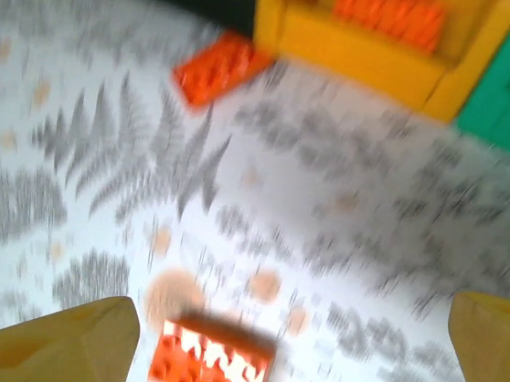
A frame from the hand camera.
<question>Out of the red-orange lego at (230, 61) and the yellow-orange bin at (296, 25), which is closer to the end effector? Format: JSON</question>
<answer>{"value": "yellow-orange bin"}</answer>
